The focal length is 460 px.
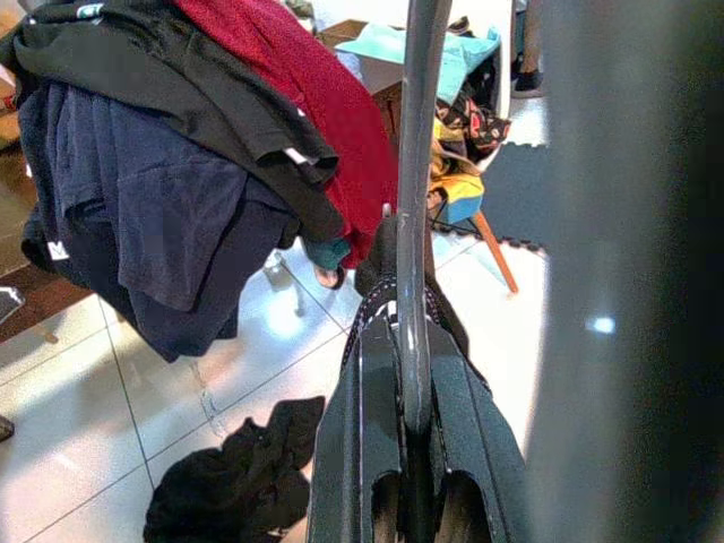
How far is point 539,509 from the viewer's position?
6.8cm

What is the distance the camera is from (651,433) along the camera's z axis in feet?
0.205

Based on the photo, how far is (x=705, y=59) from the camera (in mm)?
57

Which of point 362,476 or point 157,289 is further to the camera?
point 157,289

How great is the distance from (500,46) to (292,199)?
590 millimetres

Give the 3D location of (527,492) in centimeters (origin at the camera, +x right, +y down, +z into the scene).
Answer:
(2.5, 3.4, 6.9)

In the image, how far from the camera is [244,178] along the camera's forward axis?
1.441ft

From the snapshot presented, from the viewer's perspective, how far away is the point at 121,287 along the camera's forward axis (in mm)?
469

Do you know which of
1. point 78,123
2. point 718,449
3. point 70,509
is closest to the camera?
point 718,449

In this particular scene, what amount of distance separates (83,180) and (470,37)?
0.758 metres

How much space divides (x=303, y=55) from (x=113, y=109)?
20.0 cm

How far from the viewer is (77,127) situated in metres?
0.423

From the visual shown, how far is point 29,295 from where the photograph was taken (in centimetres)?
48.2

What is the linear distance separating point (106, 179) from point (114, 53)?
0.396 ft

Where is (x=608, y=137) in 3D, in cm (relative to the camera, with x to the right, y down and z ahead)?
(3.6, -1.8, 6.6)

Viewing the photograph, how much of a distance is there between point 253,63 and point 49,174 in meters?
0.224

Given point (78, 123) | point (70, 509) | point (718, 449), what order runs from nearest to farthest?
point (718, 449)
point (78, 123)
point (70, 509)

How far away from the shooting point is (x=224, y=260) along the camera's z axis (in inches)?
17.72

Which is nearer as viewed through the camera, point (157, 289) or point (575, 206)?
point (575, 206)

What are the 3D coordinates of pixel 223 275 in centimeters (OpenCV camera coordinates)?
(-13.5, 1.1, 45.5)

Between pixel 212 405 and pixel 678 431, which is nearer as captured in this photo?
pixel 678 431

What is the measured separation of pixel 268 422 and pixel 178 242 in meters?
0.687

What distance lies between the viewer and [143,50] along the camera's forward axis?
1.424 feet
